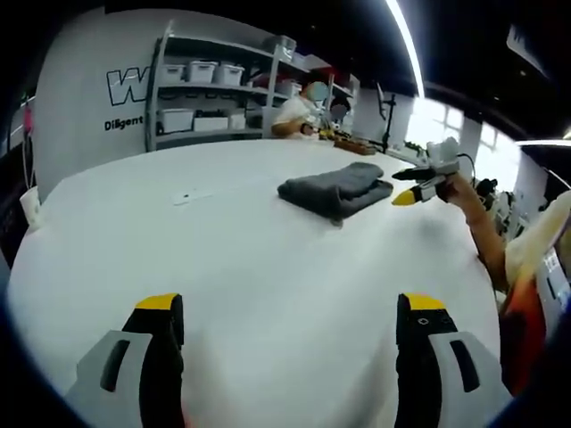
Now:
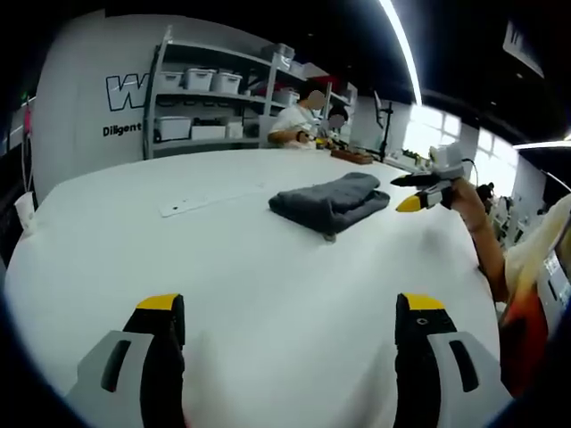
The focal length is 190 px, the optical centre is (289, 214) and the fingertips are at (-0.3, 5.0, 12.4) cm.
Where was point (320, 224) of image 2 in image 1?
[328, 210]
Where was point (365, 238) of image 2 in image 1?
[370, 226]
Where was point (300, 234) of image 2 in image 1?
[307, 221]
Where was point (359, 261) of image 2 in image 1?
[364, 247]
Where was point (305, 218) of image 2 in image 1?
[313, 205]
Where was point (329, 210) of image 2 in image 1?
[337, 196]
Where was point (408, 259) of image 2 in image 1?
[410, 247]
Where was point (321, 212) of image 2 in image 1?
[329, 199]
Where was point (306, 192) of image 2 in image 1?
[313, 179]
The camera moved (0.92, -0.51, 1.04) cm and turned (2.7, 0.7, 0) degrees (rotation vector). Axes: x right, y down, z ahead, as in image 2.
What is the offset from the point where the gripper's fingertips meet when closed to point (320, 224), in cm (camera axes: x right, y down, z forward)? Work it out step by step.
Same point in image 1: (328, 210)
Lens distortion: small
Corrected for the turn = (328, 210) rotated by (-2.7, -0.7, 0) degrees = (326, 219)
Parallax in x = 326 − 320 = 6 px, too small to triangulate
Estimated depth ≈ 30.6 cm
Right of the camera = (x − centre x) × depth / focal length = (320 − 289) × 30.6 / 190 = 5.0 cm
Down from the camera = (y − centre y) × depth / focal length = (224 − 214) × 30.6 / 190 = 1.6 cm
From the fingertips = (right, down, depth) − fingertips = (5.0, 1.6, 30.6) − (-0.3, 5.0, 12.4) = (5.3, -3.4, 18.2) cm
Between the fingers? no
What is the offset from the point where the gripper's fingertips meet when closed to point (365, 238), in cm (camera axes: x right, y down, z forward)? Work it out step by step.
Same point in image 1: (370, 226)
Lens distortion: small
Corrected for the turn = (370, 226) rotated by (-2.7, -0.7, 0) degrees = (368, 235)
Parallax in x = 368 − 365 = 3 px, too small to triangulate
Estimated depth ≈ 31.7 cm
Right of the camera ≈ 13.5 cm
Down from the camera ≈ 4.3 cm
From the fingertips = (right, down, depth) − fingertips = (13.5, 4.3, 31.7) − (-0.3, 5.0, 12.4) = (13.8, -0.7, 19.3) cm
Between the fingers? no
